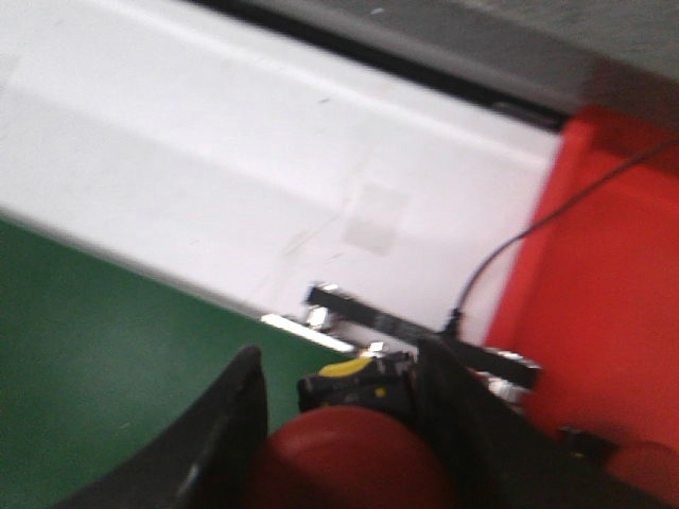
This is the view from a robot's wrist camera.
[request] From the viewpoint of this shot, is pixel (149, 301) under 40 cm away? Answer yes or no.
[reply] Yes.
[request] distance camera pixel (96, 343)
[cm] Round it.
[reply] 24 cm.
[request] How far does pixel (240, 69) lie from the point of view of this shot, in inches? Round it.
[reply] 13 in.
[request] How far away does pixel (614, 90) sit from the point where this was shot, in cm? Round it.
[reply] 25 cm.
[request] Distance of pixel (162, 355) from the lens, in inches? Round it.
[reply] 9 in.
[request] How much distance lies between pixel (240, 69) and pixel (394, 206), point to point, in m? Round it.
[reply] 0.13 m.
